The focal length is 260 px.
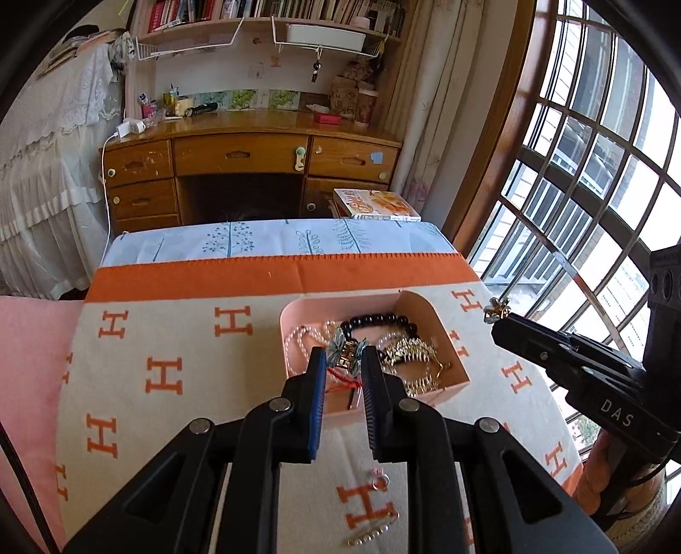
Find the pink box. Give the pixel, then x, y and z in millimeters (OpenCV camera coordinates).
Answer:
(294, 312), at (-48, 25, 280)

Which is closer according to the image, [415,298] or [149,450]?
[149,450]

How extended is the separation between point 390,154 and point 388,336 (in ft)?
2.681

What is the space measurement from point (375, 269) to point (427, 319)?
0.427ft

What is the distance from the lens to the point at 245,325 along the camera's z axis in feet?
0.957

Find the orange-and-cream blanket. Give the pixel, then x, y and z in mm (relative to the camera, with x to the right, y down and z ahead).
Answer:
(170, 341), at (-196, 60, 253)

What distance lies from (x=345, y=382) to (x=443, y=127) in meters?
0.943

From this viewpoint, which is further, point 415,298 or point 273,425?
point 415,298

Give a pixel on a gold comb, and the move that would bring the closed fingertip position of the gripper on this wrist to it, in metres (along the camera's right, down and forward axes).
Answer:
[411,351], offset (0.080, 0.034, 0.146)

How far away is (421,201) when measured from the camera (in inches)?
39.71

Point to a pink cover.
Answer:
(29, 362)

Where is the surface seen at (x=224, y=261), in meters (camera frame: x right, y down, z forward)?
(-0.167, -0.041, 0.357)

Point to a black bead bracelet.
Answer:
(379, 319)

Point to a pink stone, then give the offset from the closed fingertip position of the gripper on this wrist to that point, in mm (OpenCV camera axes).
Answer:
[381, 480], offset (40, 145, 65)

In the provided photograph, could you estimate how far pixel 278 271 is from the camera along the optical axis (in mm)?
363

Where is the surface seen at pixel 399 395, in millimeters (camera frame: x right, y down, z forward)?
(21, 37, 85)

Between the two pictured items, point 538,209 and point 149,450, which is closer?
point 149,450

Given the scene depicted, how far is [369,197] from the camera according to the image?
816mm

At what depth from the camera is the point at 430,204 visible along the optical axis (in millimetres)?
982

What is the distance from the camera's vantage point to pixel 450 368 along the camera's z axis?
260mm

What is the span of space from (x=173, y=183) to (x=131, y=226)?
0.965 ft

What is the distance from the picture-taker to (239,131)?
71.8cm

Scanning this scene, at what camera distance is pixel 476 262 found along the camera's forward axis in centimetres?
95.2
